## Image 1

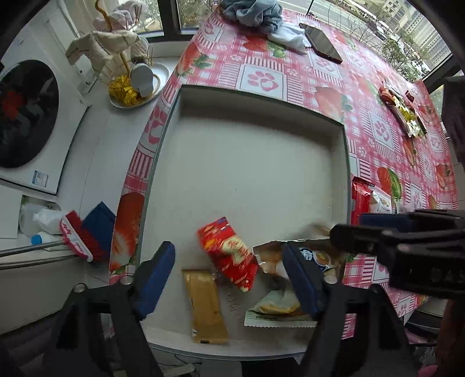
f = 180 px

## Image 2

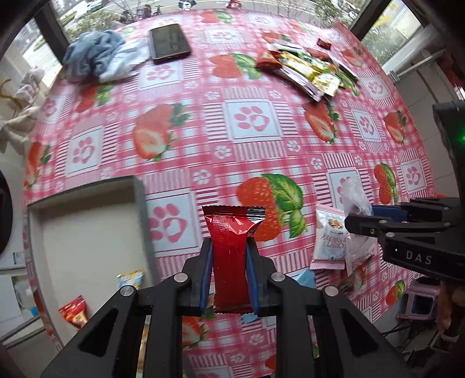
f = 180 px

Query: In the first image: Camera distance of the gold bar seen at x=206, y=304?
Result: 6.2 inches.
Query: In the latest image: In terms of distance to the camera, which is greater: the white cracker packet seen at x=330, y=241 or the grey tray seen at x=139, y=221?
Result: The white cracker packet.
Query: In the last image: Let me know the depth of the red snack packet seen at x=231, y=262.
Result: 4.1 inches.
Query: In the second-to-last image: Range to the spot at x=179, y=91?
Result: 6.9 inches.
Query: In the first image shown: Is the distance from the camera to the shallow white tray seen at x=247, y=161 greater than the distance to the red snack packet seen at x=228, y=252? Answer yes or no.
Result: Yes.
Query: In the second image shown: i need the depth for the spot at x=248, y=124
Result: 9.0 inches.
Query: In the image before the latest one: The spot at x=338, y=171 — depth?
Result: 7.7 inches.
